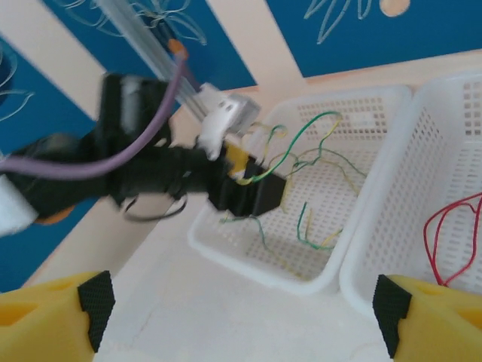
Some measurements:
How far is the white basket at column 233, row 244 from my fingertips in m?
0.440

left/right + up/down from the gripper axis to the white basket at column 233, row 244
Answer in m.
0.015 to the left; 0.266 down

